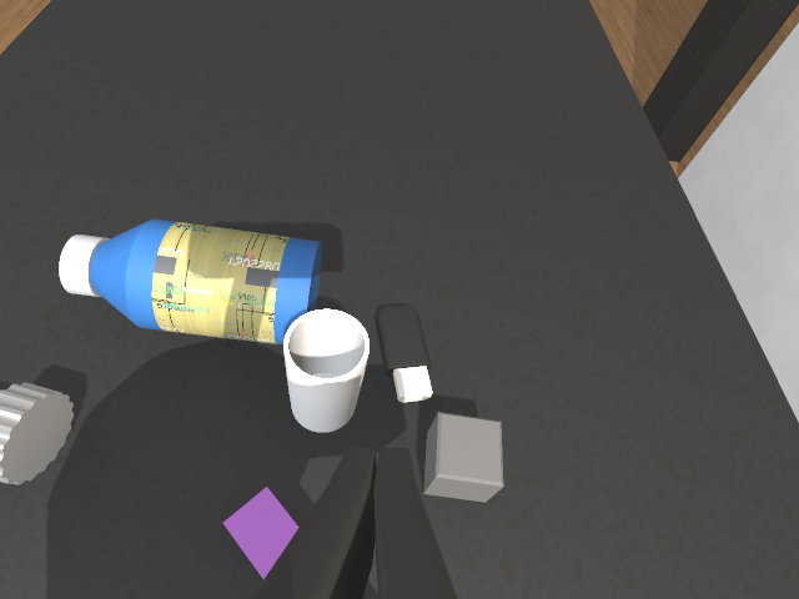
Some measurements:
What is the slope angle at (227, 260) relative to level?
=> 13°
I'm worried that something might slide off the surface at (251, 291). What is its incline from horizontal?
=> 40°
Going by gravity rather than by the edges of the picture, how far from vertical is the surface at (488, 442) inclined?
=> 90°
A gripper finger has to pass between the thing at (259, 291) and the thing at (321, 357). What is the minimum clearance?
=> 0.5 centimeters
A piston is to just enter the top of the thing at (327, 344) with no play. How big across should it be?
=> 3.2 centimeters
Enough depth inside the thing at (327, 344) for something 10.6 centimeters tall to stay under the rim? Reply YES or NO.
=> NO
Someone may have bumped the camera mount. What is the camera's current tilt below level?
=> 53°
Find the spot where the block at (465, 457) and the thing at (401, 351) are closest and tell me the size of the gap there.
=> 1.7 centimeters
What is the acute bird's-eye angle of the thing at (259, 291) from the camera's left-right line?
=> 3°
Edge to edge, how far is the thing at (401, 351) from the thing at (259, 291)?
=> 3.5 centimeters
